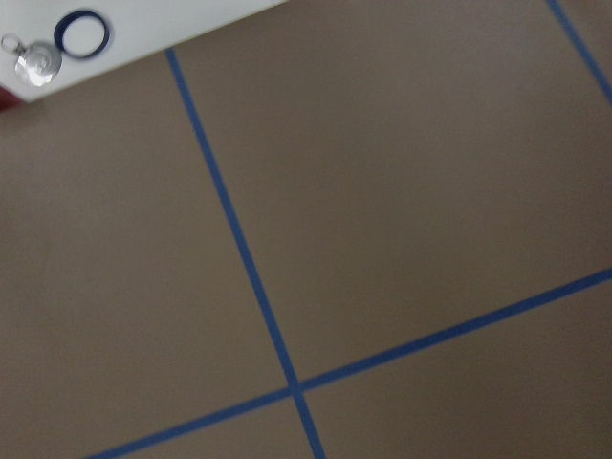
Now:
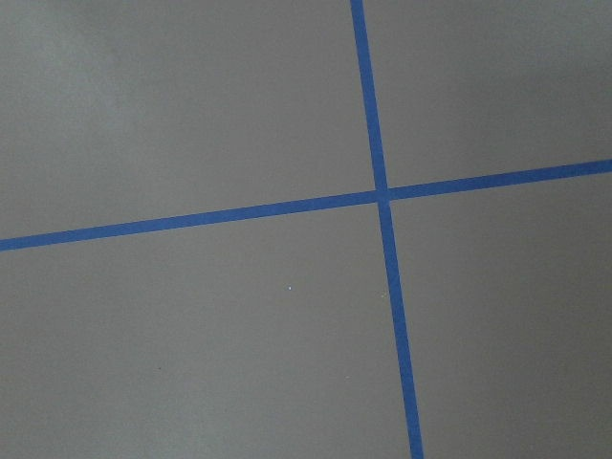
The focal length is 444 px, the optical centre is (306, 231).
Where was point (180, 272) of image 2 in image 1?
out of view
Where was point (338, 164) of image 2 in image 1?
[253, 368]
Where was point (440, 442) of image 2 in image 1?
out of view
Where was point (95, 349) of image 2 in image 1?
out of view
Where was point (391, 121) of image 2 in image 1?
[290, 321]
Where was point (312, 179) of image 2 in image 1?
[232, 386]
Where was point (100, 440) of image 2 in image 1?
out of view
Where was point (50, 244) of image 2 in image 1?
out of view
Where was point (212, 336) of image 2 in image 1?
out of view
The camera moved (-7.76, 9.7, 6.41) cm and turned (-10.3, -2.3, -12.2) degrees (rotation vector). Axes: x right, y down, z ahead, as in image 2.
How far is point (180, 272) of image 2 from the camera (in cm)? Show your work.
In image 1: out of view, so can't triangulate
Estimated depth ~ 38.4 cm
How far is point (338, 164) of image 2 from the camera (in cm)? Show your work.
In image 1: (253, 368)
Lens distortion: small
With the camera's turn undone = (253, 368) rotated by (10.3, 2.3, 12.2) degrees = (254, 273)
Disparity in y = 273 - 164 = 109 px
Pixels from centre = 273 - 231 = 42 px
Depth = (focal length * move down - pixels from centre * move ahead) / disparity = (444 * 9.7 - 42 * 6.41) / 109 = (4306.8 - 269.22) / 109 = 4037.58 / 109 = 37.0 cm
